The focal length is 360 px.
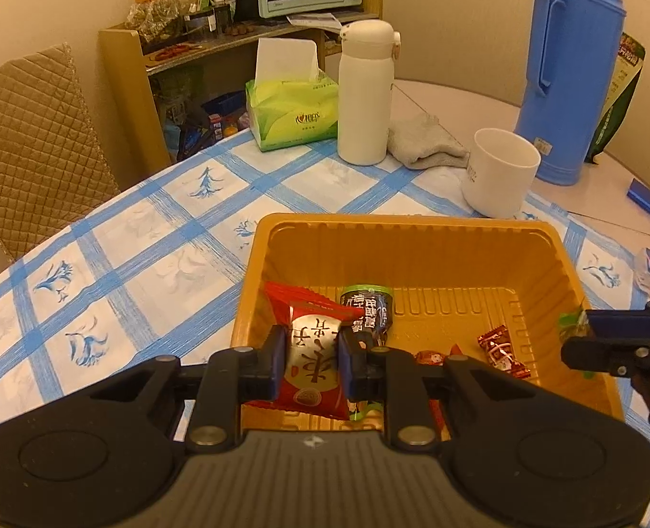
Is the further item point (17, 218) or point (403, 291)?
point (17, 218)

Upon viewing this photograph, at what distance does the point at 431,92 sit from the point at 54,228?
3.539 ft

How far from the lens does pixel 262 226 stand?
29.1cm

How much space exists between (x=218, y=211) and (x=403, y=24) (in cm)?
110.3

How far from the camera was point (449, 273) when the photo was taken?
317 millimetres

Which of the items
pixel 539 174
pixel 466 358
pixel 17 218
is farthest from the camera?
pixel 17 218

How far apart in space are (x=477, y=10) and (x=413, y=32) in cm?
27.2

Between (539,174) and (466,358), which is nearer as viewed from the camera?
(466,358)

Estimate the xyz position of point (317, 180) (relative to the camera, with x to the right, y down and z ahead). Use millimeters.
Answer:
(-9, -106, 441)

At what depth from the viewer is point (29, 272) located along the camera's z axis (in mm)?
335

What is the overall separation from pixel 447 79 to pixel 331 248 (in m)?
1.08

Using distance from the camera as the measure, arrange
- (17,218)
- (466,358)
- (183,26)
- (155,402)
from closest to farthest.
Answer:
(155,402), (466,358), (17,218), (183,26)

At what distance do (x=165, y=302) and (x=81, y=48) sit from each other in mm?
1026

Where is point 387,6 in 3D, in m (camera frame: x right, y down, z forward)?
(0.238, -0.932, 1.038)

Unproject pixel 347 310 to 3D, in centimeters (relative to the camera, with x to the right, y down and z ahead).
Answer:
(1.0, 2.1, 15.9)

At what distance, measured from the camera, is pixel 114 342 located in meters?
0.28

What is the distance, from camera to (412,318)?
30.6cm

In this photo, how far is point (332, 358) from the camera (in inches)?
5.68

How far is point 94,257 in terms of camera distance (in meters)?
0.35

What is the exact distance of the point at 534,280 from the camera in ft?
0.96

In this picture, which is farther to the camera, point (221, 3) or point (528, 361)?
point (221, 3)

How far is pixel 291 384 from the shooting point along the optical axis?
0.476 ft

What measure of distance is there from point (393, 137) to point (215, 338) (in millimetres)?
349
